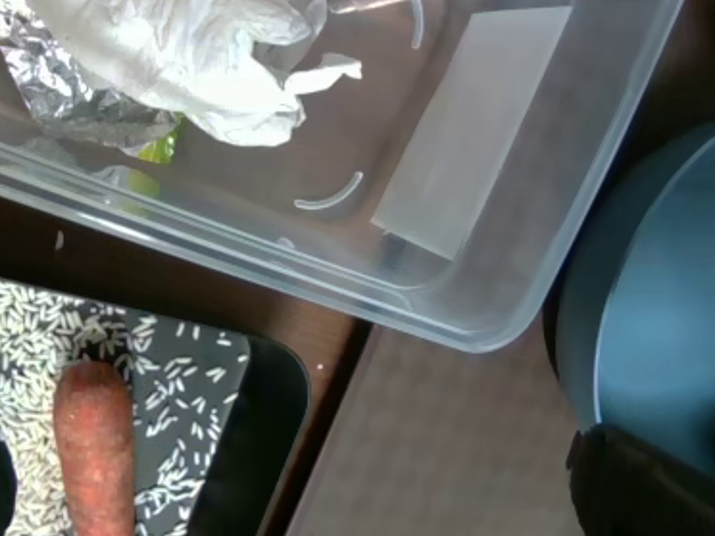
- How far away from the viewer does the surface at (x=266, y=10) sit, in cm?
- 14.8 centimeters
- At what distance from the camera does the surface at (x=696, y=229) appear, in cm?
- 35.3 centimeters
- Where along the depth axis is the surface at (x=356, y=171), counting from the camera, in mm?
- 257 millimeters
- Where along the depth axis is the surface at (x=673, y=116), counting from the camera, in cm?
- 32.7 centimeters
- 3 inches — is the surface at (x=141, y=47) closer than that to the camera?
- No
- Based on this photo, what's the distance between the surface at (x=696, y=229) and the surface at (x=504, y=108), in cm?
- 19.4 centimeters
